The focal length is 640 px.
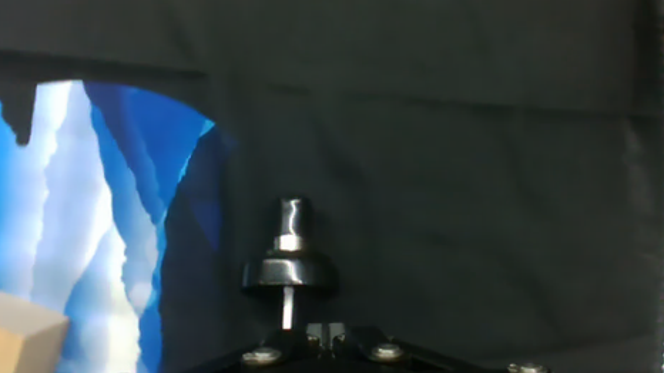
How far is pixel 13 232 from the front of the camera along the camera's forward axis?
463mm

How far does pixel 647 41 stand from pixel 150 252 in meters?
0.366

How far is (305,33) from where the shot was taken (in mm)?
444

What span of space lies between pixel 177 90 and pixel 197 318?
0.160 m

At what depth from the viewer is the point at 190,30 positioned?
449 mm

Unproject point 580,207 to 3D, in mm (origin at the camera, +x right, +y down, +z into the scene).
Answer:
(168, 14, 435)

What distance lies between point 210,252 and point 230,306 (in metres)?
0.040

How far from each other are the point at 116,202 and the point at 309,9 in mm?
193

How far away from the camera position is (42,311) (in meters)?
0.452

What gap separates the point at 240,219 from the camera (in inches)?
17.78

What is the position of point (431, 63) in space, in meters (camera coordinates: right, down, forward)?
(0.068, -0.085, 0.439)

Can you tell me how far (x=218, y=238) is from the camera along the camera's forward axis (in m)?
0.453

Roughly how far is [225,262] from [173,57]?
14.9cm

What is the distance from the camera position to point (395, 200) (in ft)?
1.456

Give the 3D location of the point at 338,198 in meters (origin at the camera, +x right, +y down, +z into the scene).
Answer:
(0.004, 0.008, 0.447)

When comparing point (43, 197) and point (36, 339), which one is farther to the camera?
point (43, 197)

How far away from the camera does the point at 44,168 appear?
0.460 m

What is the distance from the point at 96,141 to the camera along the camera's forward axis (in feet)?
1.498

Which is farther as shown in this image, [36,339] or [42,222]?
[42,222]

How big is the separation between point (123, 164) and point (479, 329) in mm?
273
